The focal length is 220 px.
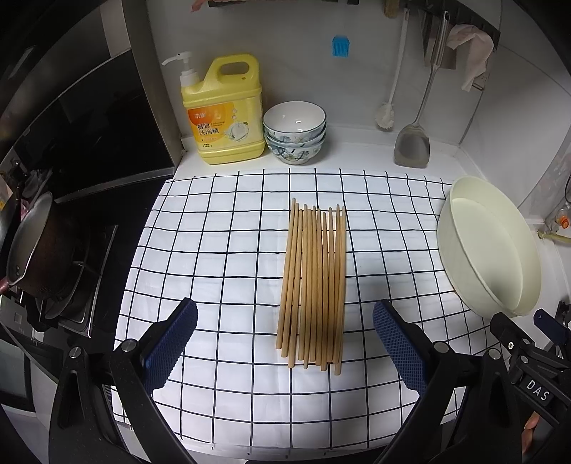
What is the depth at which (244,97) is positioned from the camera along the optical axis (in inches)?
12.08

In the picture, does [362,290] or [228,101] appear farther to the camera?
[228,101]

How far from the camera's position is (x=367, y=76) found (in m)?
0.333

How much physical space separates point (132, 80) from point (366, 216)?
487 mm

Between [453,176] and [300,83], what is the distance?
43.5 cm

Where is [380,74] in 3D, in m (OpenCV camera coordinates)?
(0.195, -0.336, 0.322)

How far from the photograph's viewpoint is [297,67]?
32.6 centimetres

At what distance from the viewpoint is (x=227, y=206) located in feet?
1.192

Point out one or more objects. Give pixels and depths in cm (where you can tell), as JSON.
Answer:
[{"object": "pan", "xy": [32, 246]}, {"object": "metal spatula", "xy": [412, 143], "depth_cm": 37.3}, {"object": "yellow detergent bottle", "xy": [223, 111], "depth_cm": 32.1}, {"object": "black grid", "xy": [221, 250], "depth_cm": 32.1}, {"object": "brush", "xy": [387, 118], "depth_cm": 39.7}, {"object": "large cream basin", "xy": [489, 246]}]

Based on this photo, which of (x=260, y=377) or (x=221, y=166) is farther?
(x=221, y=166)

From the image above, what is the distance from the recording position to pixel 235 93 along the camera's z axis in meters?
0.297

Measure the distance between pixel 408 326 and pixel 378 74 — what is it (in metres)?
0.467

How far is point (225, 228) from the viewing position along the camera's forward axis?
341 millimetres

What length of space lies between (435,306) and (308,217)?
0.250 meters

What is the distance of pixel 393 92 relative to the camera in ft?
1.135

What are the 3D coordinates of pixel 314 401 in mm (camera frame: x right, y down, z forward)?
(35, 195, 208)

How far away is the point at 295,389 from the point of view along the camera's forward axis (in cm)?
21.7

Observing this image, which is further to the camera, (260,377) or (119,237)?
(119,237)
